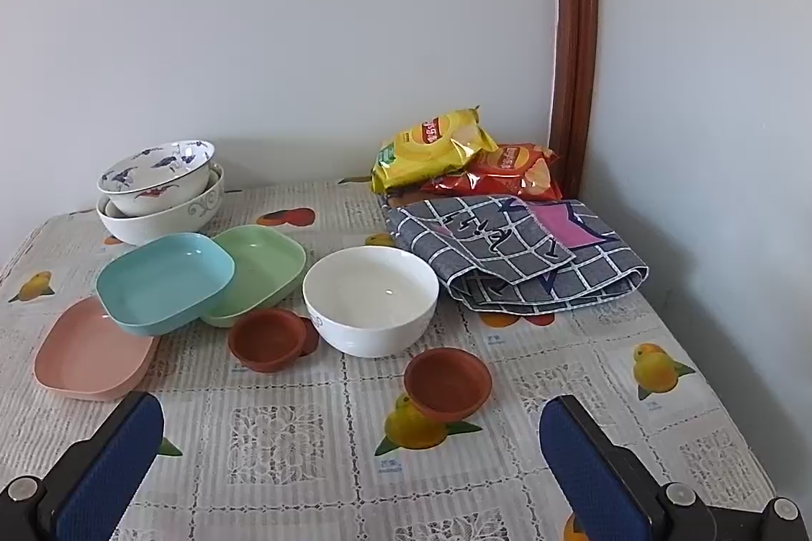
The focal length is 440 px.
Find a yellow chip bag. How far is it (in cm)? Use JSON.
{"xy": [433, 147], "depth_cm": 59.1}
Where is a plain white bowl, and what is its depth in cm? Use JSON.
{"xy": [369, 300], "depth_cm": 43.7}
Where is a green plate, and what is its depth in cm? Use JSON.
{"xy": [269, 261], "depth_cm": 51.5}
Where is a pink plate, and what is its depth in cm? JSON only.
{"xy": [85, 358], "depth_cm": 40.2}
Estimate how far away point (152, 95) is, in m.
0.622
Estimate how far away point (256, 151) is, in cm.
70.0
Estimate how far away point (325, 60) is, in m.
0.634
